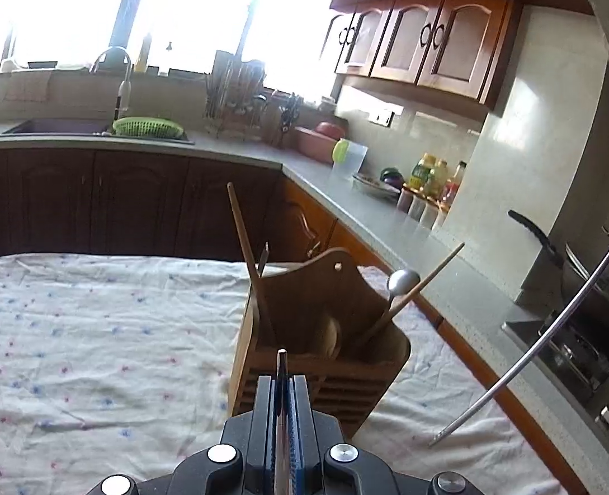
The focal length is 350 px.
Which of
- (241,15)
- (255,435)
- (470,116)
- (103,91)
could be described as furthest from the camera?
(241,15)

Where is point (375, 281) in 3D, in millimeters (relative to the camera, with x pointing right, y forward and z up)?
(149, 709, -68)

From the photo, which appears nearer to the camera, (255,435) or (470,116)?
(255,435)

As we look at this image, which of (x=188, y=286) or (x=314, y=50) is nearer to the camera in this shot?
(x=188, y=286)

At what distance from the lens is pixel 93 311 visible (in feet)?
1.234

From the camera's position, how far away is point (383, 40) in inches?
48.46

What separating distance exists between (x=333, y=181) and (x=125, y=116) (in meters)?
1.001

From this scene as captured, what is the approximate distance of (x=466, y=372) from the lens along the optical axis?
51.2cm

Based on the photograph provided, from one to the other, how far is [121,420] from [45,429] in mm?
79

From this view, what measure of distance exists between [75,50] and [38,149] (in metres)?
0.838

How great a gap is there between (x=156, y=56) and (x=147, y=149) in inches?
28.08

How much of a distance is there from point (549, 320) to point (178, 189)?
121.7 cm

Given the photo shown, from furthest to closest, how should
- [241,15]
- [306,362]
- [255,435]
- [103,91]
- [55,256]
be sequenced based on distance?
[241,15] > [103,91] > [55,256] > [306,362] > [255,435]

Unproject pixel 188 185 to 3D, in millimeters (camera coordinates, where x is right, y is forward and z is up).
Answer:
(-423, 1212, 236)

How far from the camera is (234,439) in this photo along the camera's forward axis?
0.077m

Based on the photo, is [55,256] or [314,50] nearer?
[55,256]

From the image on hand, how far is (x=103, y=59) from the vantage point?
1248 mm

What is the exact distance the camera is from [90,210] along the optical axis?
107.8 centimetres

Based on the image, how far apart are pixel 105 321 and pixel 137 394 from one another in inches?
4.81

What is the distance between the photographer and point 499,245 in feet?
2.771

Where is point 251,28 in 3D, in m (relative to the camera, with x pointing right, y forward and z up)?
(-0.267, 1.631, 1.238)

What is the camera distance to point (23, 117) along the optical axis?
3.762 ft

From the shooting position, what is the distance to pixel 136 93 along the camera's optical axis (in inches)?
53.88
